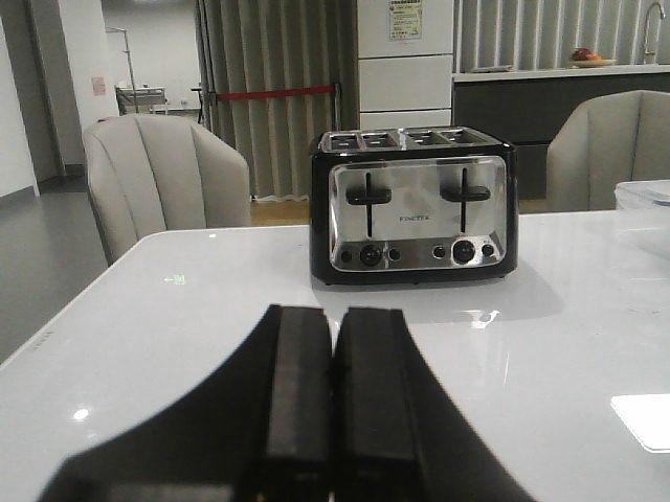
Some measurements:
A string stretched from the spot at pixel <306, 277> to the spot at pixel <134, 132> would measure 118.9 cm.
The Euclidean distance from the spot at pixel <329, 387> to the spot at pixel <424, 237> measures 56.4 cm.
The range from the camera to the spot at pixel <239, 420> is 7.3 cm.
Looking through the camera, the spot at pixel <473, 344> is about 51.3 cm away.
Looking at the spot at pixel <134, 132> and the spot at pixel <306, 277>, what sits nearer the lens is the spot at pixel <306, 277>.
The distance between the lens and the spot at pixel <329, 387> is 8.8 cm.
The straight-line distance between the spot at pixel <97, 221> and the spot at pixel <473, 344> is 129.7 cm.
